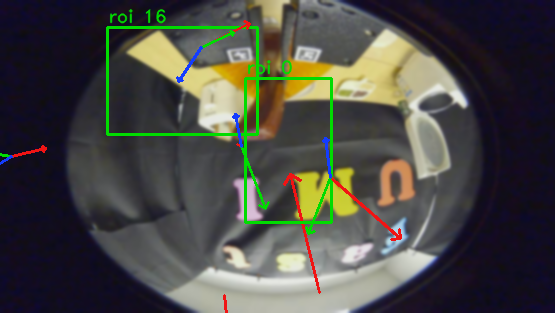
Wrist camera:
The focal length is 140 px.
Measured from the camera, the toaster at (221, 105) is 0.341 m away.
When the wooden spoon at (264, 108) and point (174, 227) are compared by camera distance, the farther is point (174, 227).
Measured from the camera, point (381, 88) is 0.391 m away.
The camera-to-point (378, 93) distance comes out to 0.441 m.
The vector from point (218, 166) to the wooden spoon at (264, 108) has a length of 0.794 m.
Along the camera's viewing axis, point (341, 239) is 0.654 m out.
